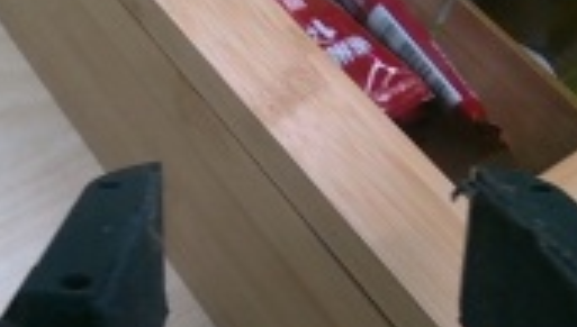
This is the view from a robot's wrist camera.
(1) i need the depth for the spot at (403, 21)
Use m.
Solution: About 0.192 metres
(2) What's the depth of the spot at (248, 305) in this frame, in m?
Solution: About 0.183 metres
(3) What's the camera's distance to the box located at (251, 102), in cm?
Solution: About 14.4 centimetres
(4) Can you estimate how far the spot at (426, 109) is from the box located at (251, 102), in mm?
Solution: About 57 millimetres
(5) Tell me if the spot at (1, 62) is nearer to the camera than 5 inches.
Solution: No
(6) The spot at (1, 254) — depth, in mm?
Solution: About 207 millimetres
